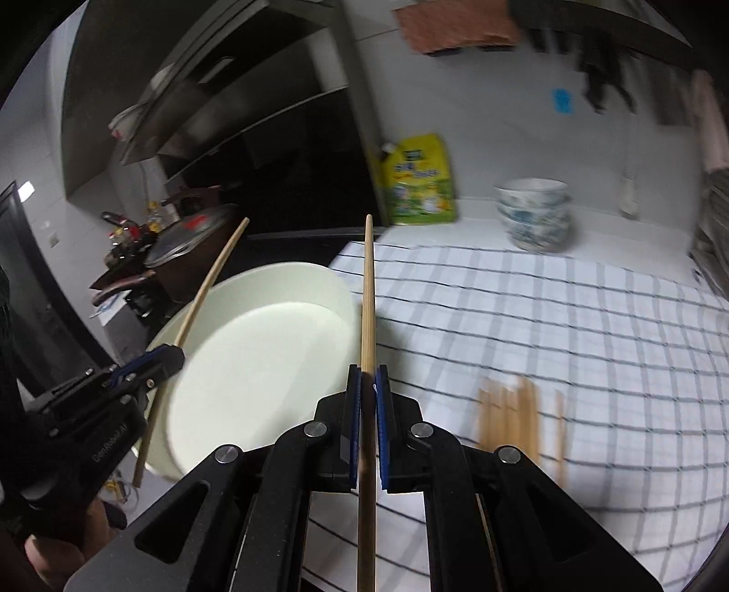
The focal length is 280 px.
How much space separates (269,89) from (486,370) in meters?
0.622

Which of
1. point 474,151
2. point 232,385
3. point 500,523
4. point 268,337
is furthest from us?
point 474,151

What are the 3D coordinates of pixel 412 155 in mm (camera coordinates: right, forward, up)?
(88, 476, 298)

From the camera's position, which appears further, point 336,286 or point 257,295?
point 257,295

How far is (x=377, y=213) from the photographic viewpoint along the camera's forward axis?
0.525m

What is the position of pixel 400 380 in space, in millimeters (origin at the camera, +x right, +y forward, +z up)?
(34, 273, -69)

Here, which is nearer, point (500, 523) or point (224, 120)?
point (500, 523)

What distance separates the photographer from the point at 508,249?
0.398 meters

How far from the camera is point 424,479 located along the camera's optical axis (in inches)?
2.52

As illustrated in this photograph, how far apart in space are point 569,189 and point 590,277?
0.664 feet

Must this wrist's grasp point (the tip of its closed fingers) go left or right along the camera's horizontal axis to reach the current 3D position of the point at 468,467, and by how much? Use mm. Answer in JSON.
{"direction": "right", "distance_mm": 25}

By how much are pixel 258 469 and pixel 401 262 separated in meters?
0.388

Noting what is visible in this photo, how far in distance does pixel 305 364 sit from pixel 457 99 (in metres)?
0.489

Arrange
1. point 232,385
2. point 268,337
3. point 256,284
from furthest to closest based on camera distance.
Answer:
point 256,284
point 268,337
point 232,385

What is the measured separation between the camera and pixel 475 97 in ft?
1.150

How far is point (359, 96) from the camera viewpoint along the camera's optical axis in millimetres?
395

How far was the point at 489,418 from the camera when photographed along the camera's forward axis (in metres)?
0.213

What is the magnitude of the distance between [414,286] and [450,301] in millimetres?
58

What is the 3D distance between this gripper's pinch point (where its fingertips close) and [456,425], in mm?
134

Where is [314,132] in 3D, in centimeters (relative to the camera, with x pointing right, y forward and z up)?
(-10.0, 45.3, 34.3)

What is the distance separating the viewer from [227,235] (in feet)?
1.287

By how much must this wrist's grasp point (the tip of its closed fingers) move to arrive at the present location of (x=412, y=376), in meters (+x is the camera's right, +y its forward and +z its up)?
(0.045, 0.143, -0.029)

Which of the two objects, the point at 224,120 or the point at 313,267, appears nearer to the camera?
the point at 313,267

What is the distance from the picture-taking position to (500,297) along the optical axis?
0.321m

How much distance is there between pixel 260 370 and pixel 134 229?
1.382 m

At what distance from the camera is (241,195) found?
2.162 ft

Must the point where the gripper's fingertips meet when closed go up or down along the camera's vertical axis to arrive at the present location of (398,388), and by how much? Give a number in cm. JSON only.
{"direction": "down", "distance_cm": 4.0}
